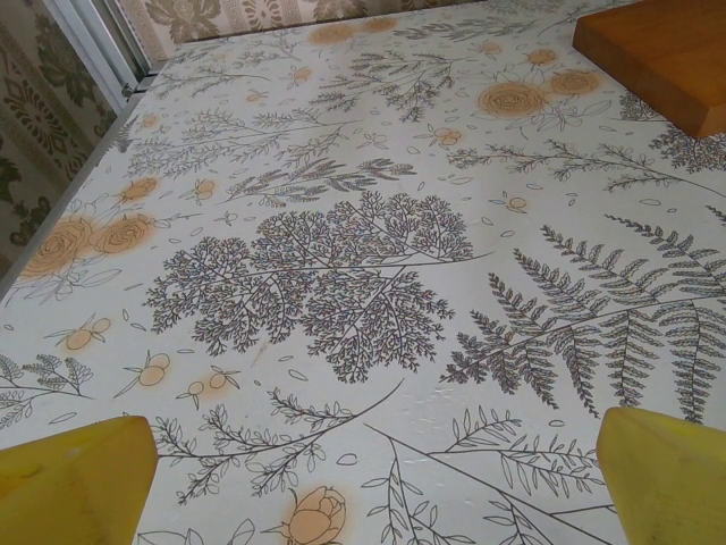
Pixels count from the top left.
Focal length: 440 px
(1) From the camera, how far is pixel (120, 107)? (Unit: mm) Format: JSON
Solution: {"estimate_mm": 432}
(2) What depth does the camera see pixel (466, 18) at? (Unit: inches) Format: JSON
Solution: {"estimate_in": 13.9}
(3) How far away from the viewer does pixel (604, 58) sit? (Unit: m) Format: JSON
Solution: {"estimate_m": 0.274}
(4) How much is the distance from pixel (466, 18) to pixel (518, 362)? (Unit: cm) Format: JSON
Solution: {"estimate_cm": 30.4}
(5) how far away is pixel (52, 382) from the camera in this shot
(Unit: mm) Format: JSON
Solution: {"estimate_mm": 190}
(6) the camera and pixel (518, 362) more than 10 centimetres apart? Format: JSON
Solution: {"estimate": true}
